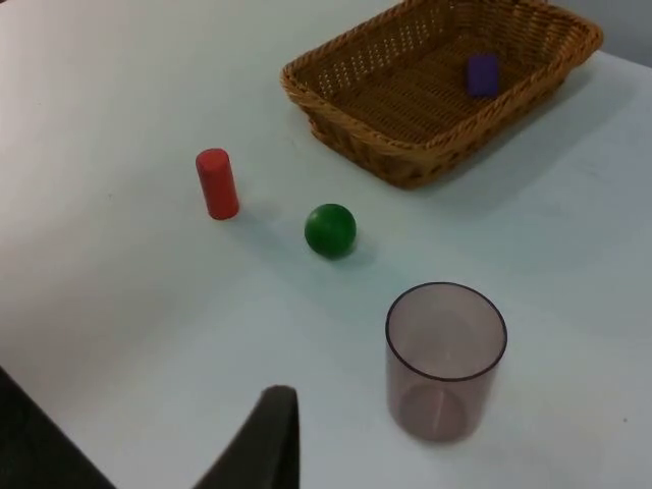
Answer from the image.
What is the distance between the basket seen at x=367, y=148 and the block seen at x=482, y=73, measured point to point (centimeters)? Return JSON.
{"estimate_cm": 18.5}
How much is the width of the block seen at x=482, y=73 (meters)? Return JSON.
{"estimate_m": 0.035}
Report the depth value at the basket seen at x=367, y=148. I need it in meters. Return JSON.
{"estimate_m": 0.565}
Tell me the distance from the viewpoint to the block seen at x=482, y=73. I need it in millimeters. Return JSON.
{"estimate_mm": 659}
